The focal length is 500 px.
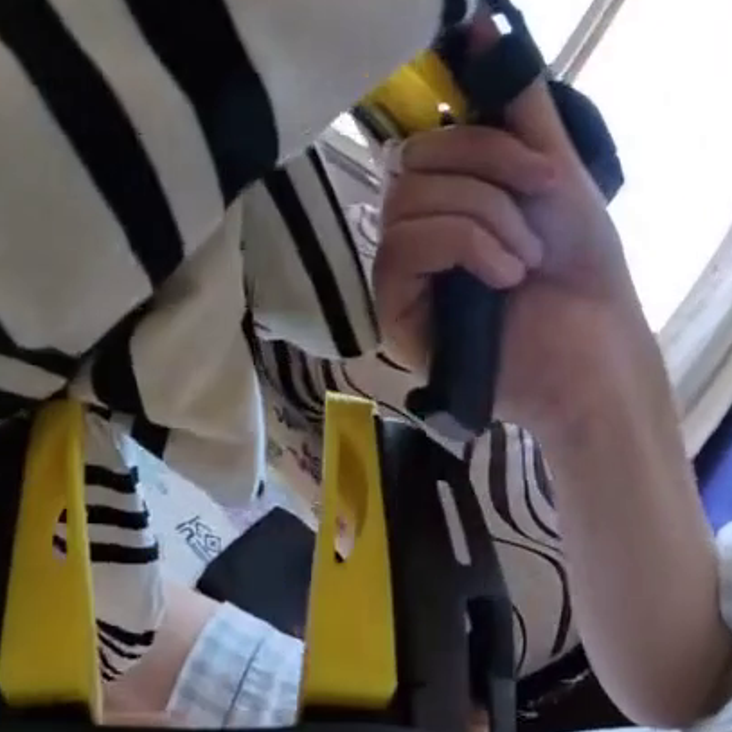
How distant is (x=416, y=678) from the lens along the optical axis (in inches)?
2.58

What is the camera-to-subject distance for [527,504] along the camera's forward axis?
89.5 cm

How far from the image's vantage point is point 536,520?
0.88 meters

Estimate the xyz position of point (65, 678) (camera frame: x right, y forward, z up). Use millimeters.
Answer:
(-37, 51, -43)

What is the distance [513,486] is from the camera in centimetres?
91.2

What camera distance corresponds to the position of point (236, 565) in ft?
1.94

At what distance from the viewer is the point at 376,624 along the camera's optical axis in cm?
7.1

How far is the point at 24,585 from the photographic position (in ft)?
0.19

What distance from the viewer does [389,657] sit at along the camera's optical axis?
6.7 centimetres

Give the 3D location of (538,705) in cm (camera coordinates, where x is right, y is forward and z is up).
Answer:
(35.9, 79.8, -59.7)

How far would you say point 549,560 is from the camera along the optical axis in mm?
832
